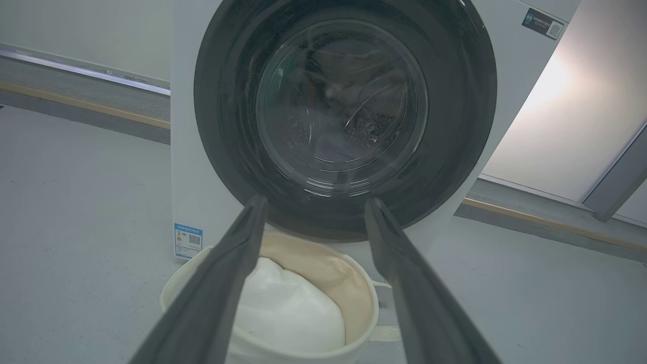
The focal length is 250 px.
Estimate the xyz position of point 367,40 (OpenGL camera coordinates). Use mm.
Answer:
(70, 208, -380)

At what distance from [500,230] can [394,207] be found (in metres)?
1.00

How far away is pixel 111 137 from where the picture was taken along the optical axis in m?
1.00

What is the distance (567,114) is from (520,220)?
591 mm

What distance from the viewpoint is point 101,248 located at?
59.4cm

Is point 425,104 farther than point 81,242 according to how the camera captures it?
No

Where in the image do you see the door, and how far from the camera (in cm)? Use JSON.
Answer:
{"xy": [343, 101], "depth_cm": 43.9}

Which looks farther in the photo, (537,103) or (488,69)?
(537,103)

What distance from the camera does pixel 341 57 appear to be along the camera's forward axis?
39.8 centimetres

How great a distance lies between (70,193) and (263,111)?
2.378 ft

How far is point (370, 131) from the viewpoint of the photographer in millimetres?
462

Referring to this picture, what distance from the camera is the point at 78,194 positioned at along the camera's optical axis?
70.7cm

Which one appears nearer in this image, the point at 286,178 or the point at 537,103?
the point at 286,178

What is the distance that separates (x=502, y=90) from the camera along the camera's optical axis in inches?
15.57

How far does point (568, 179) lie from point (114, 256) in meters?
2.04

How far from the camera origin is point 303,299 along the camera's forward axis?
495 mm

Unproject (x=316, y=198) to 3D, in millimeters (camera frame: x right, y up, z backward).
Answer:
(-12, -47, -475)

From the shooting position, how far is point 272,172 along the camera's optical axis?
45.6 cm
